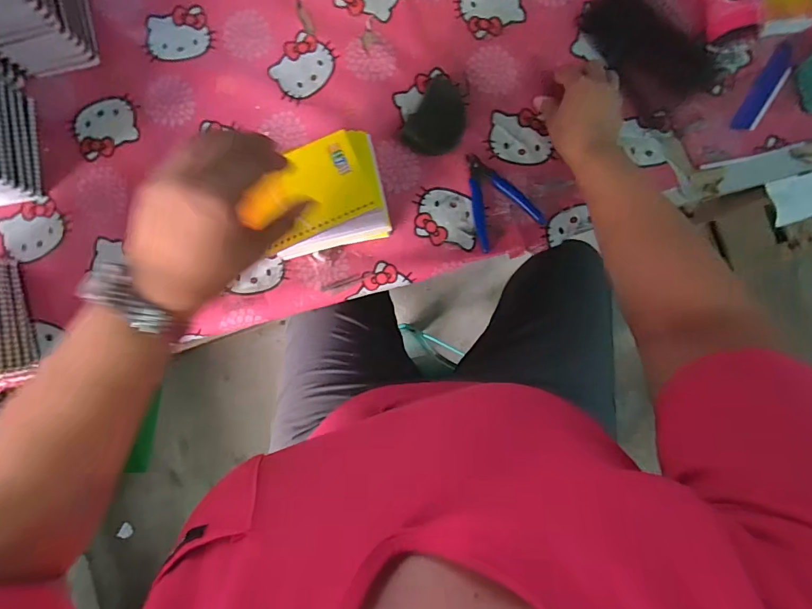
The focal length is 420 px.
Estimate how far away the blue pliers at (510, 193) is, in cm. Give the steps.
Opposite edges: (467, 157), (545, 225)
True size across the view ≈ 12.7 cm
Size in the image = √((545 − 467)² + (225 − 157)²) = 103 px
Depth = focal length × true size ÷ size in the image = 420 × 12.7 ÷ 103 = 51.8 cm
